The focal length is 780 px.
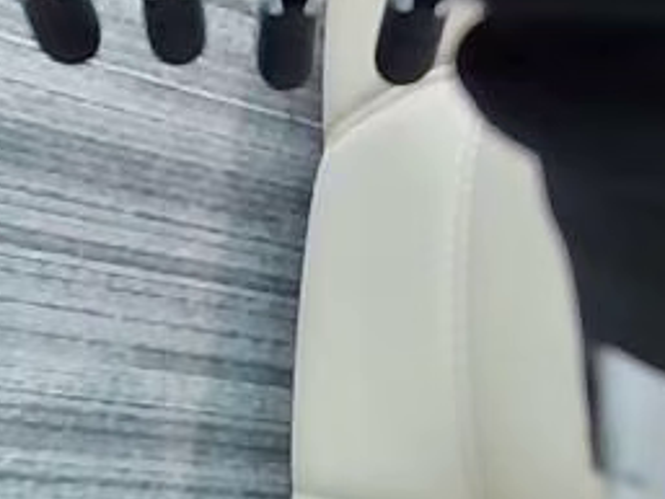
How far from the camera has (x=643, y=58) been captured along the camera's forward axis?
55 millimetres

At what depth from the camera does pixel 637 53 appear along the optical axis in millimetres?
55

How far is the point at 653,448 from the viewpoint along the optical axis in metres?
0.08

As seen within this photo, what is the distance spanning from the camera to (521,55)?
0.201 feet

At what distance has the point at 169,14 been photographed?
157 mm

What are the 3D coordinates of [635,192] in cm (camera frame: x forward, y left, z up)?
(5.8, -2.2, 0.4)

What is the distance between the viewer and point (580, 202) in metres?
0.06

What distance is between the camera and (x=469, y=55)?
0.07 m

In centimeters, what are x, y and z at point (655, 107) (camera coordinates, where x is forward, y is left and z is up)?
(5.5, -2.2, 1.0)

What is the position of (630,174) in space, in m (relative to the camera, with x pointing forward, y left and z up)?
(0.058, -0.021, 0.006)

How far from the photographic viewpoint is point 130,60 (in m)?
0.44

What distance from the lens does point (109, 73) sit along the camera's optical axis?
1.430 feet
